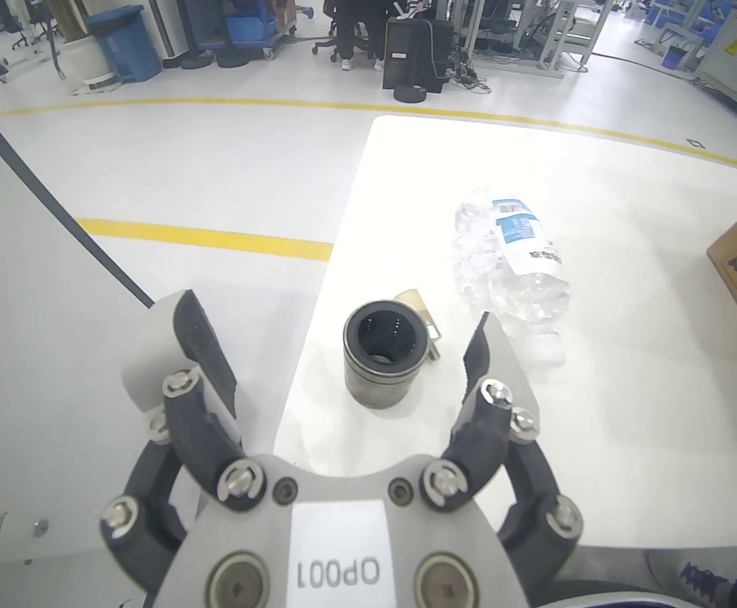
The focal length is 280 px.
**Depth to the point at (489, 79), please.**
241.2 centimeters

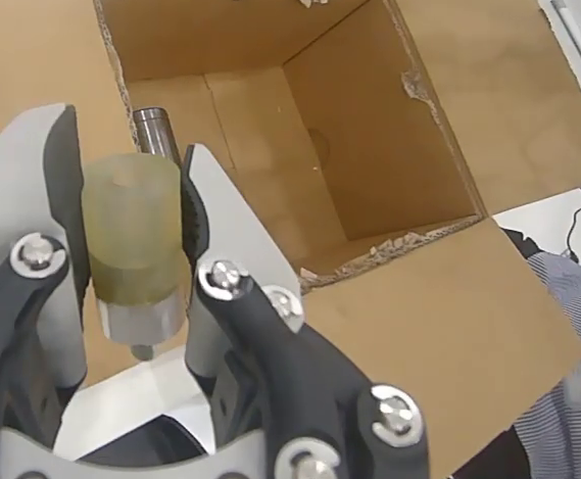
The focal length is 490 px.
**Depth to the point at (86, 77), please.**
25.7 centimeters

